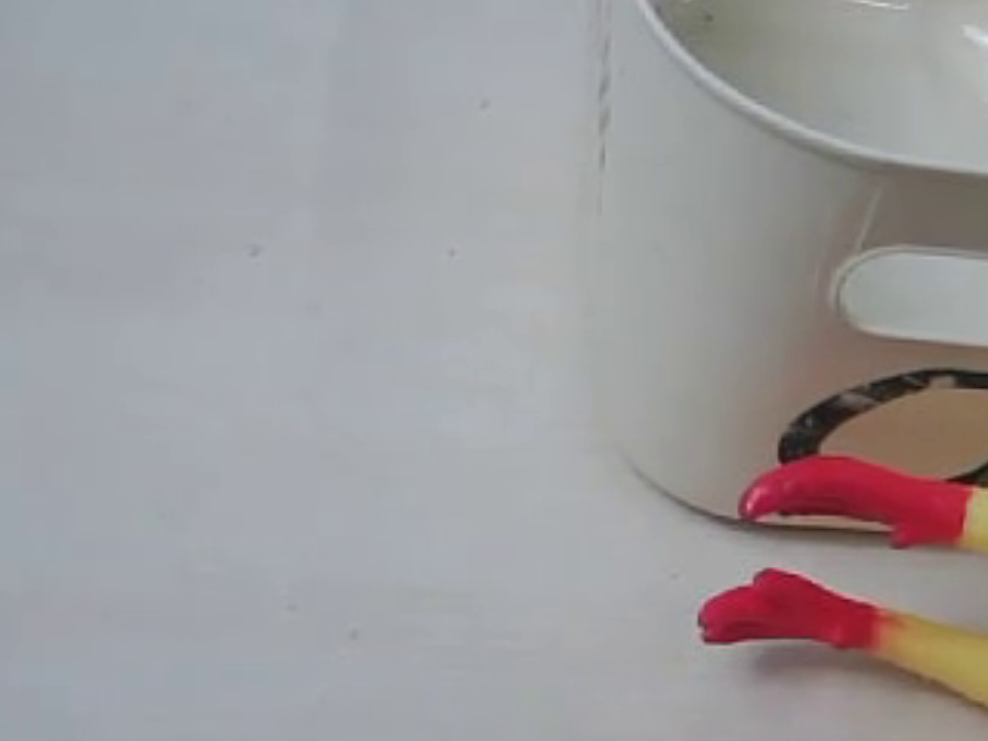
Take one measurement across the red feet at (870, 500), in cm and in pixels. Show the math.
Physical size ≈ 4.4 cm
Edges: (756, 480), (963, 517)
Apparent size = √((963 − 756)² + (517 − 480)²) = 210 px
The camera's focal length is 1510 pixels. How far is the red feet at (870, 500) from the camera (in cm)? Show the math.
Depth = focal length × physical size / apparent size = 1510 × 4.4 / 210 = 31.6 cm
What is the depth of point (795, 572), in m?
0.396
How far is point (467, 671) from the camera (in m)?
0.363
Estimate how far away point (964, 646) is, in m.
0.364
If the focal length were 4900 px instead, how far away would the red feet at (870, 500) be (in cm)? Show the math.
Depth = focal length × physical size / apparent size = 4900 × 4.4 / 210 = 102.7 cm
